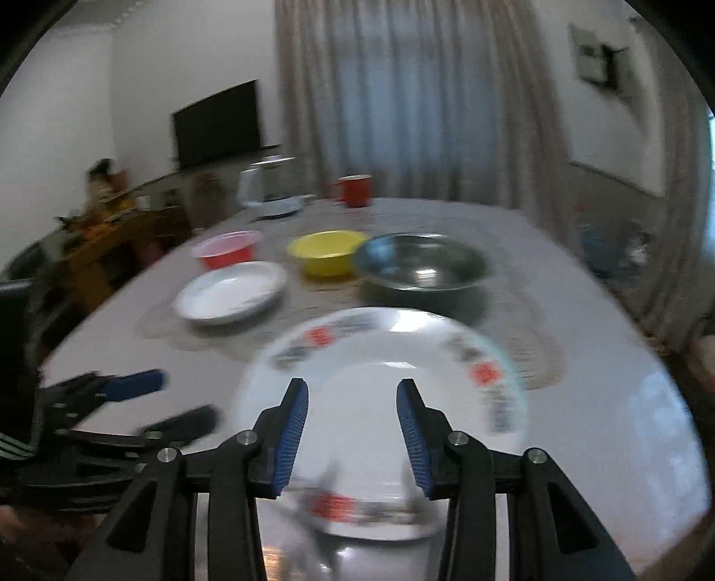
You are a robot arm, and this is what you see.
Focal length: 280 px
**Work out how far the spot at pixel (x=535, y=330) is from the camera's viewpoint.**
It's 27.9 cm away.

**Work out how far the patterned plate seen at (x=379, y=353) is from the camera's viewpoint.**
It's 24.5 cm away.

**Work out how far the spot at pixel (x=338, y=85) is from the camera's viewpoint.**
It's 142.3 cm away.

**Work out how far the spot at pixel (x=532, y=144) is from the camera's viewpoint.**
It's 120.4 cm away.

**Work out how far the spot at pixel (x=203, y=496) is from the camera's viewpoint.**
It's 14.7 cm away.

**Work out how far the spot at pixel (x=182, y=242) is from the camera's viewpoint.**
It's 226.4 cm away.

